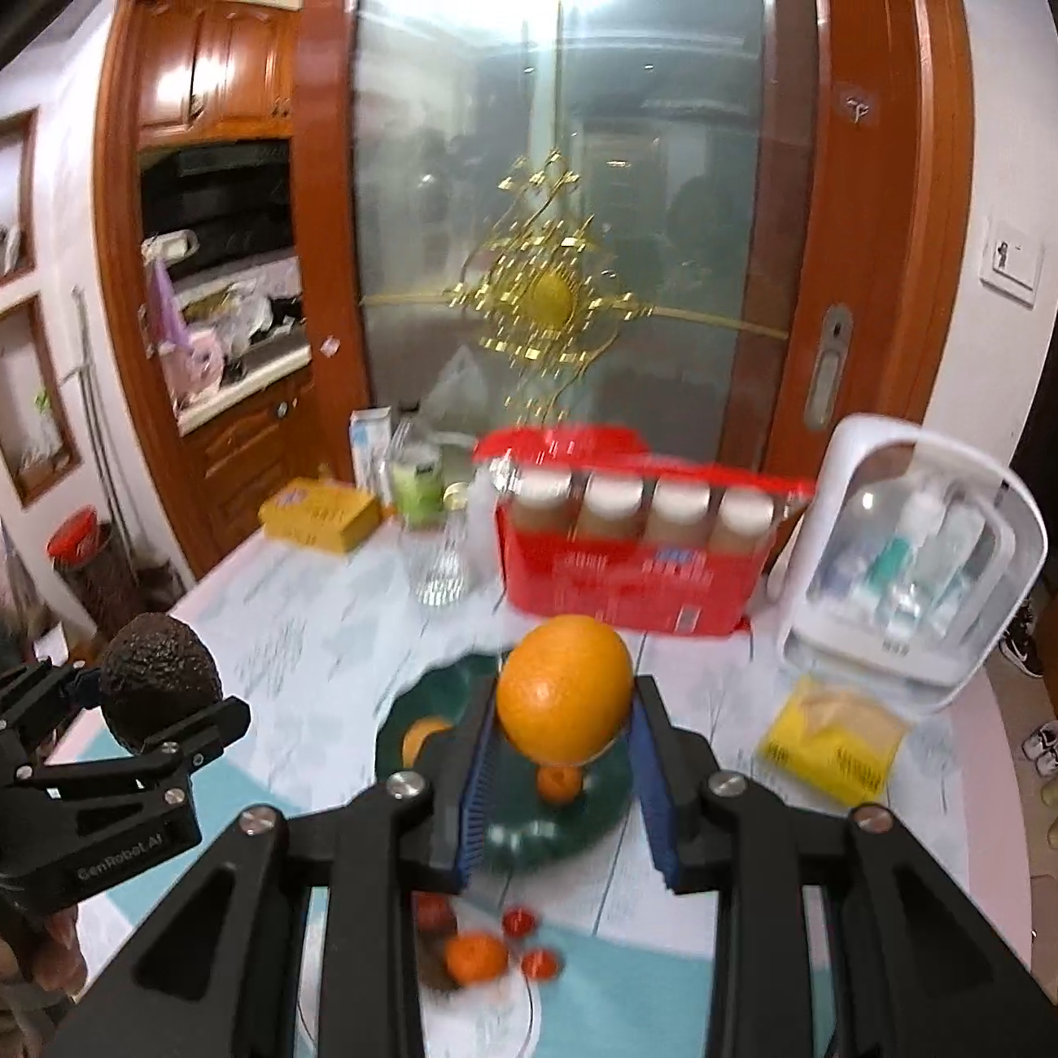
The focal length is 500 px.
[request] Depth of the orange at pixel (566,688) from the viewer, in centimetres? Reply in plain English.
[reply] Its depth is about 10.0 cm.
[request] How wide must the gripper open to fit around the orange at pixel (566,688), in centimetres? Reply in plain English.
[reply] About 3.4 cm.
